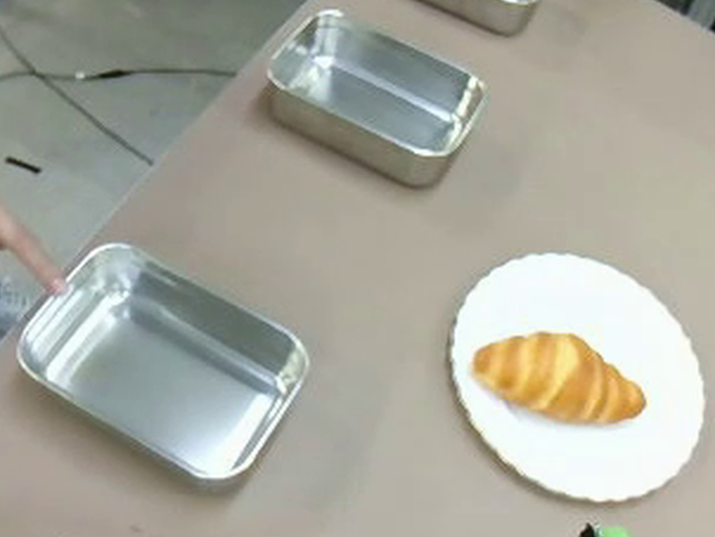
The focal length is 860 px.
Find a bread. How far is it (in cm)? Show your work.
Location: (550, 372)
Opposite edges: (559, 334), (559, 419)
Size in the image = 419 - 334 = 85 px
Physical size ~ 6.6 cm
Depth = focal length * physical size / size in the image = 860 * 6.6 / 85 = 66.8 cm
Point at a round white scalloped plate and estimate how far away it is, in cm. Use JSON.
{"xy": [585, 299], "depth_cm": 69.9}
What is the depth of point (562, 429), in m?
0.640
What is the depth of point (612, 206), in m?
0.771
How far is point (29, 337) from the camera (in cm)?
59.2
